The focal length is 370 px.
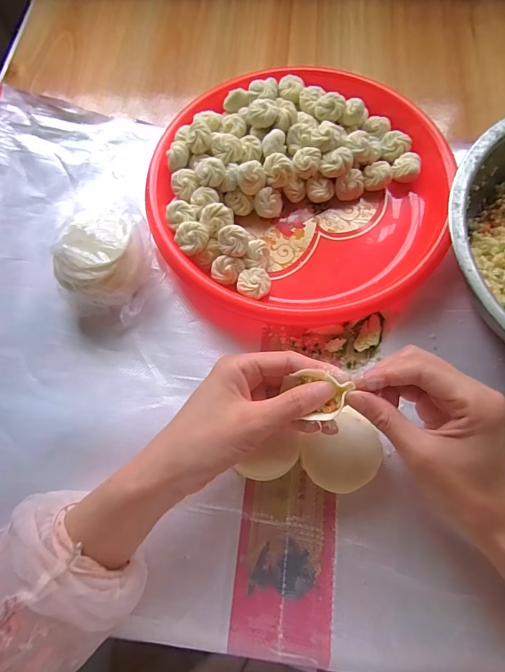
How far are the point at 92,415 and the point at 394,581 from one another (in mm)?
276

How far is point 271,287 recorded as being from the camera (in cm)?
36.1

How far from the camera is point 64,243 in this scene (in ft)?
1.047

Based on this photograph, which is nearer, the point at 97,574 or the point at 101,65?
the point at 97,574

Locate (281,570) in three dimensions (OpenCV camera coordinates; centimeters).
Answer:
(2.2, 17.9, 28.2)

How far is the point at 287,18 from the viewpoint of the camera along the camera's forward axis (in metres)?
0.497

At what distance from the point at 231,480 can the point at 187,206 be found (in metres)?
0.253

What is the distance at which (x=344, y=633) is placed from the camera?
0.878 ft

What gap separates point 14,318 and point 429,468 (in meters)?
0.380

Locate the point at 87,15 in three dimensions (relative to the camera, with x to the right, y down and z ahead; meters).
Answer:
(-0.231, -0.448, 0.515)

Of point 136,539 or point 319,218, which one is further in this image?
point 319,218

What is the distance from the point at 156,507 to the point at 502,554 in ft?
0.703

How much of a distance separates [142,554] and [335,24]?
0.649m

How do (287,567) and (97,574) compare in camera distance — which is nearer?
(97,574)

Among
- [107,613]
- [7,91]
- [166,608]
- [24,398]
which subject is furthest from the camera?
[7,91]

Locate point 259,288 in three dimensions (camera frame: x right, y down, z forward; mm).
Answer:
(7, -44, 344)

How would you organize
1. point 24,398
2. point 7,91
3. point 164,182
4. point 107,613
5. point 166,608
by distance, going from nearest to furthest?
point 107,613
point 166,608
point 24,398
point 164,182
point 7,91

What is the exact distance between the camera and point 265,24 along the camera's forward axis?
0.495 meters

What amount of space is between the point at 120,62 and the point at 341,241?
389 millimetres

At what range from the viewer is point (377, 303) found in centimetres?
32.0

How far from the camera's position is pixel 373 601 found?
0.899ft

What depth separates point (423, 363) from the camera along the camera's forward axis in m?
0.235

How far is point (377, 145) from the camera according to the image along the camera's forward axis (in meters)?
0.391
